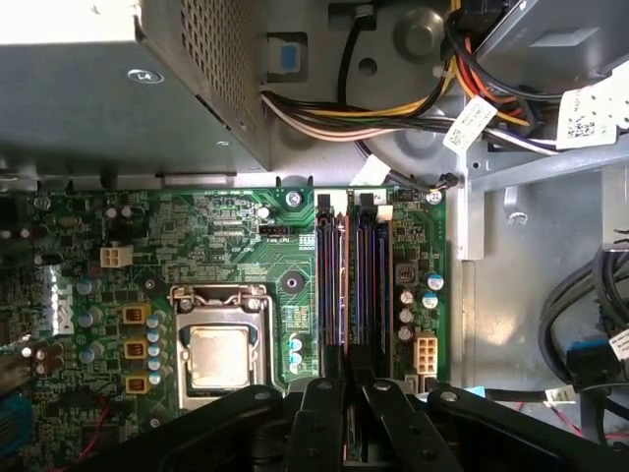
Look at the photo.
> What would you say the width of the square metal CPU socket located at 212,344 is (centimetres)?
3.1 centimetres.
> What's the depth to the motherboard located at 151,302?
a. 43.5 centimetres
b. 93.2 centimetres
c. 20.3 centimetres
c
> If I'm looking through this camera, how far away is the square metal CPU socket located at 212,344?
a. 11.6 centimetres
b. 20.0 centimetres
b
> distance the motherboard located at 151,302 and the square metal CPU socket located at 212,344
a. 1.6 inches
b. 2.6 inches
a
